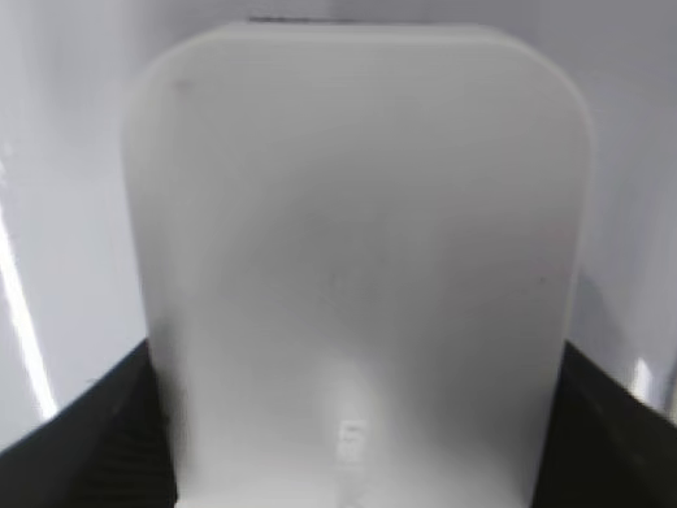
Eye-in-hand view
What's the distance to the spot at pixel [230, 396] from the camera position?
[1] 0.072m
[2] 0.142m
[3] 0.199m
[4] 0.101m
4
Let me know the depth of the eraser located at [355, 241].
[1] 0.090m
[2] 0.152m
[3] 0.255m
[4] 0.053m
1
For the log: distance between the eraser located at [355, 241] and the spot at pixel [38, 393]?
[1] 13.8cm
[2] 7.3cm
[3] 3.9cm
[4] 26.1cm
1
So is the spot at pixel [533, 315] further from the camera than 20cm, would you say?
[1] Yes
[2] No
2
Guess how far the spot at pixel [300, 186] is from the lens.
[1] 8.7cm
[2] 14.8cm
1
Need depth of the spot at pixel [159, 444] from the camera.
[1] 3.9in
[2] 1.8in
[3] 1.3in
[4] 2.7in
1
